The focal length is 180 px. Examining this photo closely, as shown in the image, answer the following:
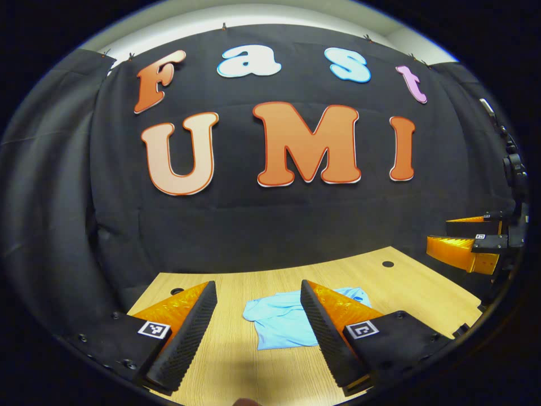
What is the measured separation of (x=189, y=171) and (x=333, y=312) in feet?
1.984

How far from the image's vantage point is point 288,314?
41.4cm

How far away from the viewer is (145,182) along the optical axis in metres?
0.560

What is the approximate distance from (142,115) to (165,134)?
177 millimetres

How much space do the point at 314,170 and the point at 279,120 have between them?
221mm

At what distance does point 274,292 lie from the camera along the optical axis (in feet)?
1.750

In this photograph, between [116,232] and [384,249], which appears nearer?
[116,232]

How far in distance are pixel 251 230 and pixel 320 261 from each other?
1.071ft

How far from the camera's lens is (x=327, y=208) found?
2.044 feet

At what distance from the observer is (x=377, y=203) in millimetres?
635

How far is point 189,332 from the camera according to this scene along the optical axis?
0.216ft

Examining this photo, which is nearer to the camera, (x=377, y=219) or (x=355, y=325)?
(x=355, y=325)

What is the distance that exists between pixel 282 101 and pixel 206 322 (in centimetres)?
65.9

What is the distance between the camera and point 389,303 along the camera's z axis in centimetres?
37.6

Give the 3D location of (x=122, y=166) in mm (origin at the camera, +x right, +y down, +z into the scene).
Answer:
(-603, -176, 539)

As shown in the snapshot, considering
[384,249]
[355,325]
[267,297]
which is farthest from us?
[384,249]

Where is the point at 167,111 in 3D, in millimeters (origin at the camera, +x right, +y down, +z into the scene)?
(-373, -392, 508)

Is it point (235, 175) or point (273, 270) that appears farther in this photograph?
point (273, 270)

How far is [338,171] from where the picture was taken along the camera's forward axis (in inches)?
23.17

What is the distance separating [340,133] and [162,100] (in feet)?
2.241

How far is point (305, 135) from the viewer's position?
555 millimetres

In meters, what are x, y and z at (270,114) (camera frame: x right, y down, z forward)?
(0.004, -0.333, 0.534)

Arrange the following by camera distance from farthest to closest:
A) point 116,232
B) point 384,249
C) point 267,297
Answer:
1. point 384,249
2. point 116,232
3. point 267,297
